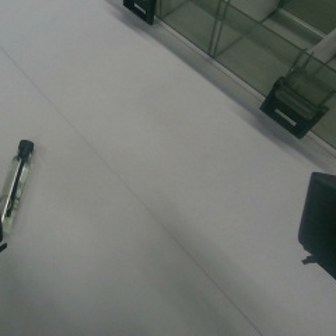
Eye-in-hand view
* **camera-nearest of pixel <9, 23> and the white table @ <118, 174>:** the white table @ <118, 174>
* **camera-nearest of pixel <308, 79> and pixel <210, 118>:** pixel <308, 79>
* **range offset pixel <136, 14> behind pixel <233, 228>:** 2 inches
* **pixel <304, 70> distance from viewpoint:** 6 inches
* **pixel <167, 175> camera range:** 6 inches
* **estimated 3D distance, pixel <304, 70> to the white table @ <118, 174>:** 4 inches
